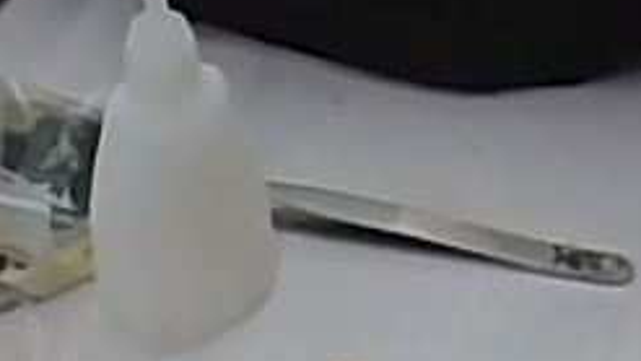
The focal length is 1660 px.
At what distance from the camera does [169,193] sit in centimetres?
37.4

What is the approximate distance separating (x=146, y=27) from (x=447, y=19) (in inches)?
4.96

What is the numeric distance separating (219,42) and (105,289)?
0.431 ft

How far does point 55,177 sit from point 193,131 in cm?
5.7

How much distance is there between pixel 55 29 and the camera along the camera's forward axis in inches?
21.22

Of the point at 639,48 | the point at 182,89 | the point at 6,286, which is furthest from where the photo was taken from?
the point at 639,48

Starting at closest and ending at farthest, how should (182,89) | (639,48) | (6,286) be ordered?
(182,89) → (6,286) → (639,48)

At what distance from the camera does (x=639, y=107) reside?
0.47 m

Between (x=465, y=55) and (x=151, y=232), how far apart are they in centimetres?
13.3

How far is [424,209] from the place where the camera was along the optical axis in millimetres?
429

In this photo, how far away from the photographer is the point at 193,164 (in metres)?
0.37

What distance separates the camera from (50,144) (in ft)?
1.46

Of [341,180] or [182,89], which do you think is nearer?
[182,89]

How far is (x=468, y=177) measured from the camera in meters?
0.45

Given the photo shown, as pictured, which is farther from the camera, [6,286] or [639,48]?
[639,48]

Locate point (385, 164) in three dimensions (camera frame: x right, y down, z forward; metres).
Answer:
(0.017, -0.004, 0.446)

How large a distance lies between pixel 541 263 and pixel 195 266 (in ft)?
0.29

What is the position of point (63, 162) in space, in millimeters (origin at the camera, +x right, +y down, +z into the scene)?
(-65, -5, 419)

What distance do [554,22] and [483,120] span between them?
0.03 m

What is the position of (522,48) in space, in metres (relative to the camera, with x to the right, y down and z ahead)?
(0.057, -0.037, 0.471)

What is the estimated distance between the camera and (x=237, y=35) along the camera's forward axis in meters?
0.50

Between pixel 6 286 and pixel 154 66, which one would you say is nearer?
pixel 154 66

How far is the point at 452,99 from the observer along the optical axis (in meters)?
0.48
